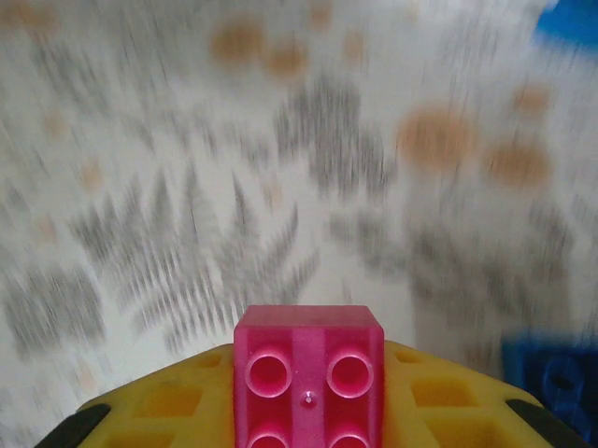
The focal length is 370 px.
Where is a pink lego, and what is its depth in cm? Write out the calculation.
Pixel: (310, 361)
Opposite edges: (234, 376), (383, 376)
Size in pixels = 383 − 234 = 149 px
Physical size ≈ 3.0 cm
Depth = focal length × physical size / size in pixels = 370 × 3.0 / 149 = 7.4 cm
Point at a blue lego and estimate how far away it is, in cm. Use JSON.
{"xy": [553, 368], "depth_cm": 15.3}
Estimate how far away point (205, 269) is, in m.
0.200
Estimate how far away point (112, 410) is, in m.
0.061
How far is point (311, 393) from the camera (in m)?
0.072
